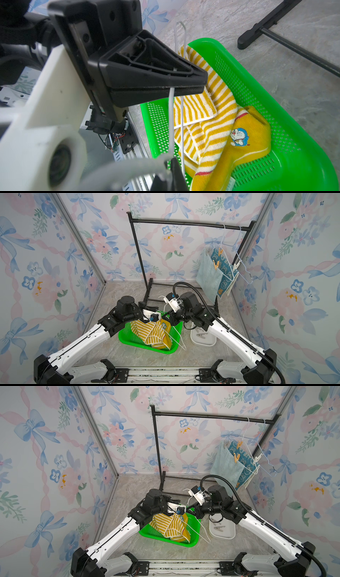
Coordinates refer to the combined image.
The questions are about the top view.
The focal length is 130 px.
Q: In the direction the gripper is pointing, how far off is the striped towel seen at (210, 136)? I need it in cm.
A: 13.1 cm
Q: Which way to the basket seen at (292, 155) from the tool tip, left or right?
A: Right
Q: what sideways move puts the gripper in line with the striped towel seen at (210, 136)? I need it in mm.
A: Right by 76 mm
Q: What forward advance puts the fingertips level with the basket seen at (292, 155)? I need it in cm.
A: 8.9 cm
